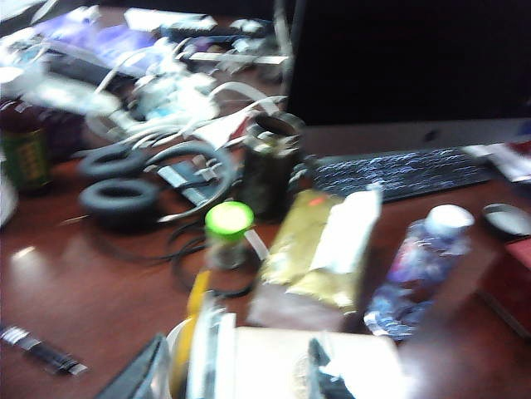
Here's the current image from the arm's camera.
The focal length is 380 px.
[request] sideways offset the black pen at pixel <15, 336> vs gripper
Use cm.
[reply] Should be 25.4 cm to the left.
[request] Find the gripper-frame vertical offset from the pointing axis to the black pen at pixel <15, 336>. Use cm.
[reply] The gripper should go 23.8 cm down.
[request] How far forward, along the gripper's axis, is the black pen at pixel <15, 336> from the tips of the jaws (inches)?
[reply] Around 7.3 in to go.
